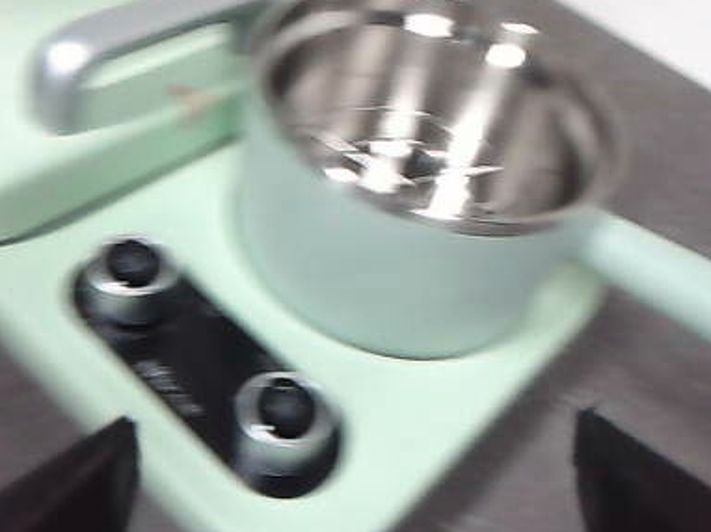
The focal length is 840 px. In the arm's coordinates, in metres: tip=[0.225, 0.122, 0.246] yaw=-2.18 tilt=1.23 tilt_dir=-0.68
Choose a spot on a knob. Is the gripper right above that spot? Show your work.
Knob: pixel (127, 281)
Spot straight below the gripper: below the image
Gap right in the image ≈ -0.062 m
Gap up in the image ≈ 0.162 m
Image right, in the arm's axes = (cos(yaw), sin(yaw)) = (cos(-2.18), sin(-2.18)) = (-0.572, -0.820)
Image up, in the arm's axes = (-sin(yaw), cos(yaw)) = (0.820, -0.572)
Move = gap right · image right + gap up · image up = -0.062 · (-0.572, -0.820) + 0.162 · (0.820, -0.572) = (0.168, -0.042) m
Goal = tip + move = (0.225, 0.122) + (0.168, -0.042) = (0.393, 0.080) m
Length of the move = √(0.168² + (-0.042)²) = 0.173 m
Lined up (within 0.02 m)? 0.173 ≥ 0.02, so no
